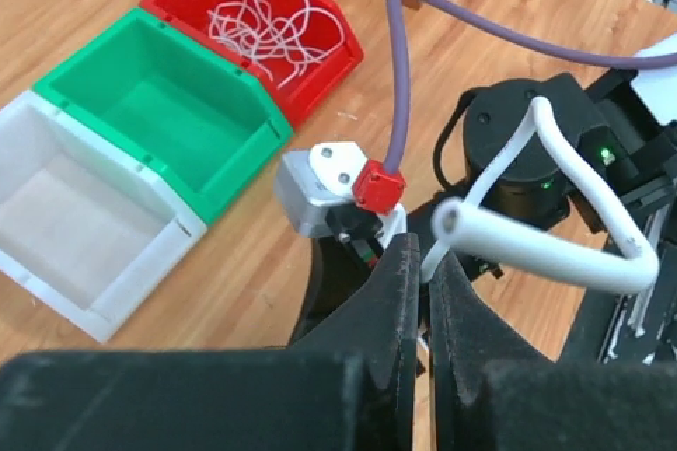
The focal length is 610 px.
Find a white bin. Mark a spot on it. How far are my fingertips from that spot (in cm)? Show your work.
Where the fingertips would meet: at (424, 252), depth ≈ 14.9 cm
White bin: at (34, 191), depth ≈ 53.5 cm
Forward = object depth − fingertip depth = 53.5 − 14.9 = 38.6 cm
Right of the fingertips ≈ -35.0 cm
Down from the fingertips ≈ -0.6 cm
Total distance = √(forward² + right² + down²) = √(38.6² + (-35.0)² + (-0.6)²) = 52.1 cm
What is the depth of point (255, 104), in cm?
55.2
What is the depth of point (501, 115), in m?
0.295
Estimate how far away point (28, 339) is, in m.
0.479
